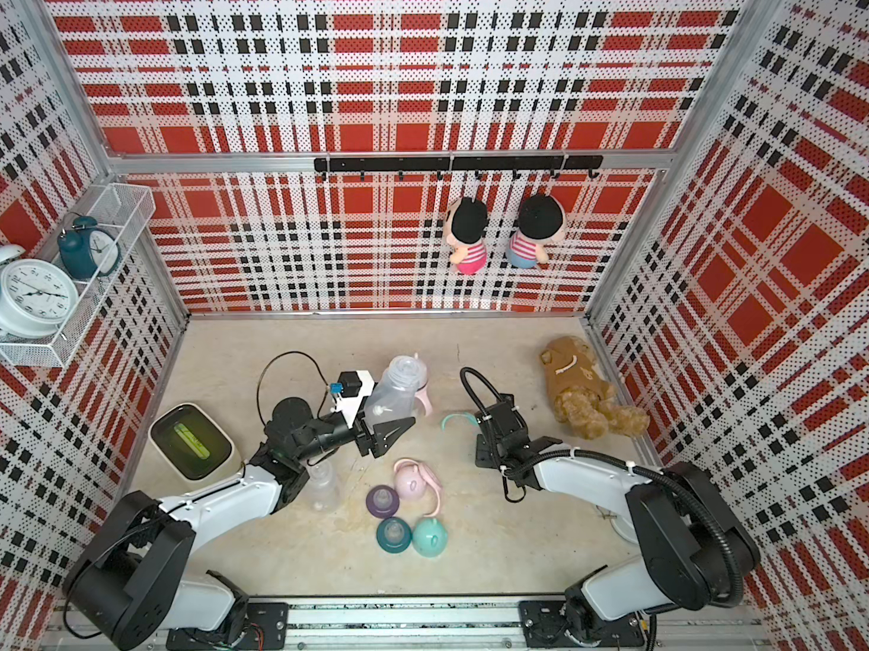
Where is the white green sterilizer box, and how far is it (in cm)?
(194, 446), 91.6 cm
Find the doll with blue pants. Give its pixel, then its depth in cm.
(542, 218), 93.9 cm
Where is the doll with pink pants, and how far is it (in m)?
(465, 225), 0.960 m
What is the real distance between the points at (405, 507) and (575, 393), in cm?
44.8
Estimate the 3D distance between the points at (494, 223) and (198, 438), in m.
0.851
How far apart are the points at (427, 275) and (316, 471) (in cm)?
65.8
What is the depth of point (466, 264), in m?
1.029
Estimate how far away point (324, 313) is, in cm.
129.0
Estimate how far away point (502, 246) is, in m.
1.123
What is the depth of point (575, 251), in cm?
113.0
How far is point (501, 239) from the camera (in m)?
1.108
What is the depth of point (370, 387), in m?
0.655
